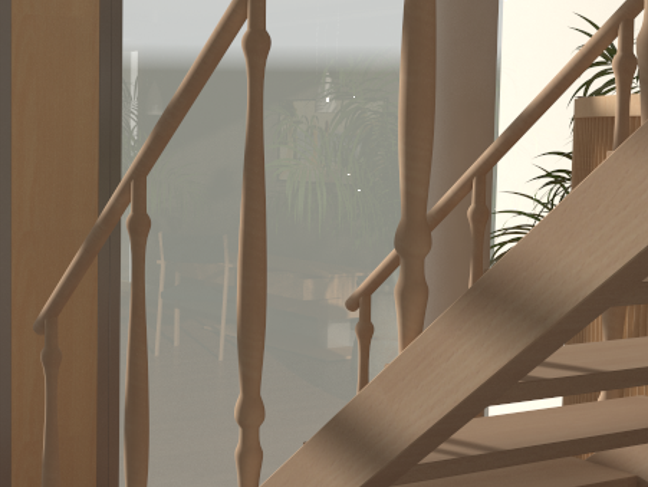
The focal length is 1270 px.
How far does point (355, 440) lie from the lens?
1962 mm

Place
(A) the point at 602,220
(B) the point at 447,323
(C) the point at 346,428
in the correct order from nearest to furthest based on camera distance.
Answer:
(A) the point at 602,220, (B) the point at 447,323, (C) the point at 346,428

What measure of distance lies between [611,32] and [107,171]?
2.53m

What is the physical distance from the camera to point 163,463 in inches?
201

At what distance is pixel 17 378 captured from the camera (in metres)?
4.69

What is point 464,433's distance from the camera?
7.56 ft

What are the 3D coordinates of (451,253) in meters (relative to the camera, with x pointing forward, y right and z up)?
(3.58, 0.35, -0.03)

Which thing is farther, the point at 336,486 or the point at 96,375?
the point at 96,375

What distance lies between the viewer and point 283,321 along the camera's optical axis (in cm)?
542

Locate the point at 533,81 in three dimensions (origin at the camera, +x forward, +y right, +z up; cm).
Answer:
(618, 98, 77)

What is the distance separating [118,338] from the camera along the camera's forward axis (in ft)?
16.2

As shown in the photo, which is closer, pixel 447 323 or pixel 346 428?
pixel 447 323

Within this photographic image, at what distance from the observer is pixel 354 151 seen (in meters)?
5.57

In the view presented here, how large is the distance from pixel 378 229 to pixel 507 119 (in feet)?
2.96

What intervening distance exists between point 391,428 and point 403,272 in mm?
231

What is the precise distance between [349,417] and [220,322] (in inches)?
130

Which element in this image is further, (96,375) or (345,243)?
(345,243)

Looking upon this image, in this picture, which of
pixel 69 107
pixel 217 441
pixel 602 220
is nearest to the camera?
pixel 602 220

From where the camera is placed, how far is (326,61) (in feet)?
17.9

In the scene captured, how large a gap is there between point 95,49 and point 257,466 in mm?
2865

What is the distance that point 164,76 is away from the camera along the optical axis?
4.98 meters

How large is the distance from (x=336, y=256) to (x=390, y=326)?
1.48 feet

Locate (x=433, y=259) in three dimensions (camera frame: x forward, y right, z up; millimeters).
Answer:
(3606, 301, -44)
